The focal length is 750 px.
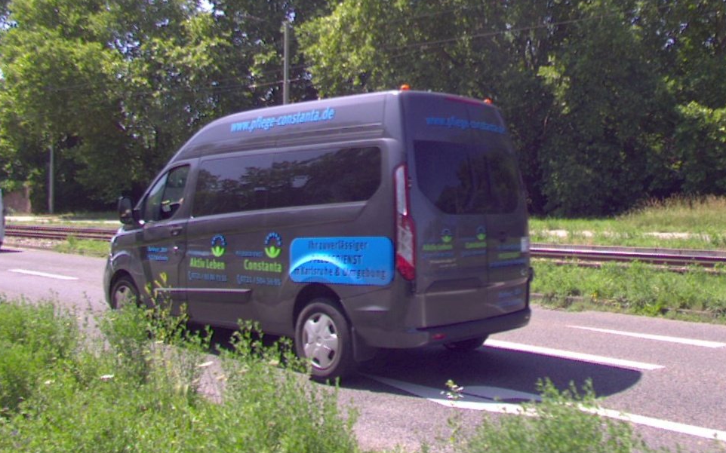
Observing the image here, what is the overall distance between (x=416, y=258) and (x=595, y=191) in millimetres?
1401

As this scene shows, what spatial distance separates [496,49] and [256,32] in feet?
66.9

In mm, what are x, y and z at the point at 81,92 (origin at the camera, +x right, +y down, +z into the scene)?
(-17355, -8226, 48619)

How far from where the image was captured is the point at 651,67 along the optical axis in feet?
112

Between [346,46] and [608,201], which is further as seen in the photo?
[346,46]

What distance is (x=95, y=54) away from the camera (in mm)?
48494

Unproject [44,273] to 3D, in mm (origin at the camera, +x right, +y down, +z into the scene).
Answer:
(-6821, 959, 17190)

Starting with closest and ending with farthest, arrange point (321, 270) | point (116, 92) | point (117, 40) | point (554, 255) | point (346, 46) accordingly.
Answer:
point (554, 255), point (321, 270), point (346, 46), point (116, 92), point (117, 40)

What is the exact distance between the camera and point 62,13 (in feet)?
169

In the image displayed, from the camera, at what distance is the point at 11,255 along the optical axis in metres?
23.6

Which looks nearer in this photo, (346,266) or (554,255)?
(554,255)

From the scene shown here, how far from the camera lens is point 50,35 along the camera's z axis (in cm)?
4930

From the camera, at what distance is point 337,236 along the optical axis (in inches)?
237

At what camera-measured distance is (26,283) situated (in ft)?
49.4

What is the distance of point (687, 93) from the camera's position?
38.7 metres

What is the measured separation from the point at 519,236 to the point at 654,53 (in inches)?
1360

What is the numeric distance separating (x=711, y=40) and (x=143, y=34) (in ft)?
120

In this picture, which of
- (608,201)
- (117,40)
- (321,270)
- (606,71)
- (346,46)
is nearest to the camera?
(608,201)

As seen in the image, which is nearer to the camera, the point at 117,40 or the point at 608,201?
the point at 608,201

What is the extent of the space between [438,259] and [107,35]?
51696 mm

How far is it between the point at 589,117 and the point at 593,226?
2.82 ft

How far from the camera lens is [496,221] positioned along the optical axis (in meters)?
5.00

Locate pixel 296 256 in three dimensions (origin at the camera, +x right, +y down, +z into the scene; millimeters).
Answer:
(-533, 240, 6428)
